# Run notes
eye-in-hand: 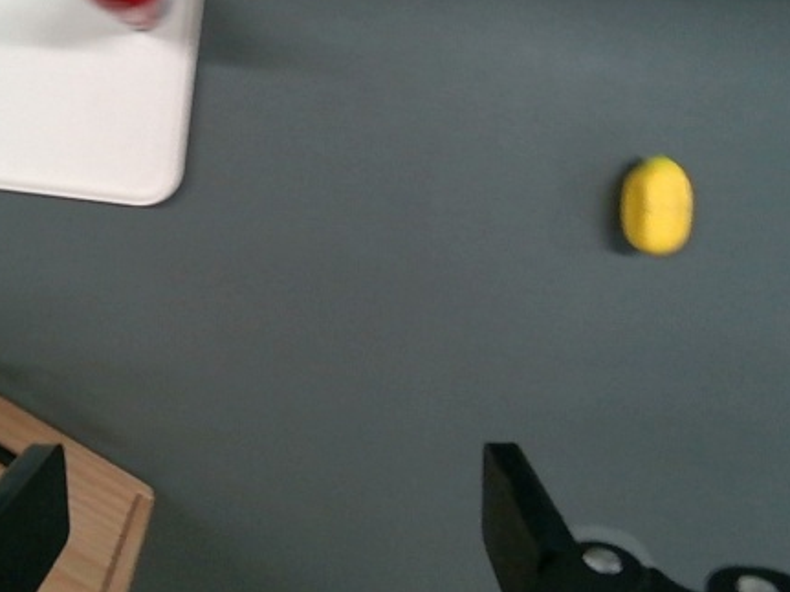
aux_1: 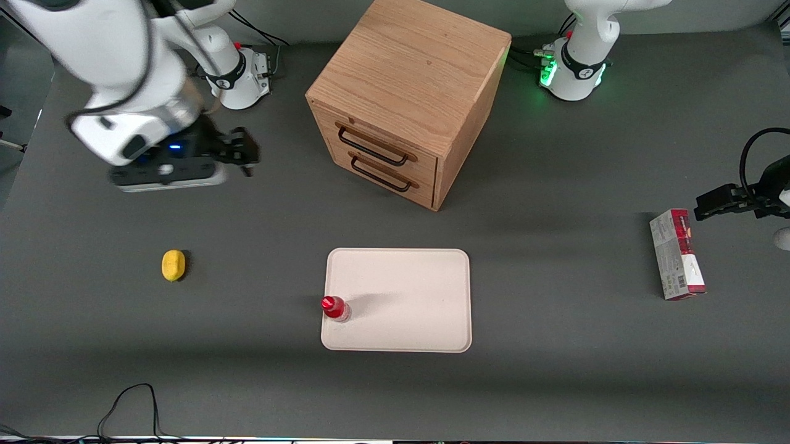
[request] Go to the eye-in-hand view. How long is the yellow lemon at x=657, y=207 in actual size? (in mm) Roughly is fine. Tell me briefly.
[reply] About 86 mm.
